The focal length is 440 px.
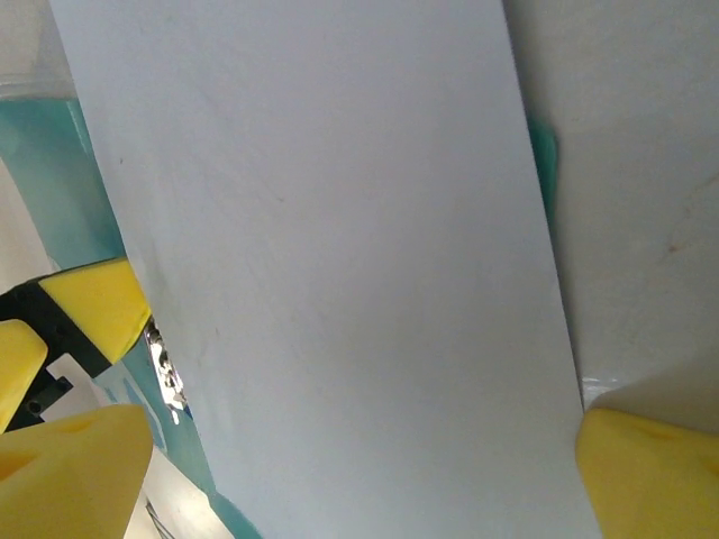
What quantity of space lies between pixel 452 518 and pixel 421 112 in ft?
0.385

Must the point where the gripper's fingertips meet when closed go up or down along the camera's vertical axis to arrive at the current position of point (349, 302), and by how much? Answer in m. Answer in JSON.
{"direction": "up", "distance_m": 0.024}

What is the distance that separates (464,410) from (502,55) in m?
0.081

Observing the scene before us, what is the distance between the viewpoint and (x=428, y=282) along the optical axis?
104 mm

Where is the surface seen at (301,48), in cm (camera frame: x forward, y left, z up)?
(10.3, 1.3, 5.2)

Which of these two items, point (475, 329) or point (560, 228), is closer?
point (560, 228)

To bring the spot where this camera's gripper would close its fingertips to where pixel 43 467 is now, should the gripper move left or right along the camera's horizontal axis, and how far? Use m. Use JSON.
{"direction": "left", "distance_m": 0.048}

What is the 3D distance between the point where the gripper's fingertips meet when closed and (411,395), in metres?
0.032

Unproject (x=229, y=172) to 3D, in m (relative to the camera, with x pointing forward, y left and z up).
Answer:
(0.145, 0.042, 0.032)

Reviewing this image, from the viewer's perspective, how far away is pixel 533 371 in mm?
93

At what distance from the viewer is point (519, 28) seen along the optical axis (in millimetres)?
71

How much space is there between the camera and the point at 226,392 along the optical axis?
218 mm

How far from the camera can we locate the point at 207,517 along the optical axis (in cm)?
41.7

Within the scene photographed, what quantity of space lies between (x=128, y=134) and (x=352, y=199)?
129mm

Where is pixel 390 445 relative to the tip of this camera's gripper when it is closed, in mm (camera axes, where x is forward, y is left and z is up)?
(46, -9, -22)

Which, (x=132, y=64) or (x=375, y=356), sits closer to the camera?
(x=375, y=356)

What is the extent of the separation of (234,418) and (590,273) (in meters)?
0.197

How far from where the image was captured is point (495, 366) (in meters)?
0.099

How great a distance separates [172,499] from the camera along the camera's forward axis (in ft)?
1.787

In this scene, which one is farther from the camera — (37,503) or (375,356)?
(375,356)

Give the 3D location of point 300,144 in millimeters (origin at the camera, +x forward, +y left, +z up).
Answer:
(116, 15, 33)

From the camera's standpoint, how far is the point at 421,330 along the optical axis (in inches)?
4.36

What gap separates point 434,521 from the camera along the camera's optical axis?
0.462 feet

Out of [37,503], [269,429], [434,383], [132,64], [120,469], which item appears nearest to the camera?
[37,503]

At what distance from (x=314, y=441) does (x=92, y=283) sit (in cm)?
14.5

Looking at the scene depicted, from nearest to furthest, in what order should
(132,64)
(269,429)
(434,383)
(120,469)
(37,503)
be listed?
(37,503) < (120,469) < (434,383) < (132,64) < (269,429)

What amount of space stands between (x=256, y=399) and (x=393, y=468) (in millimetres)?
78
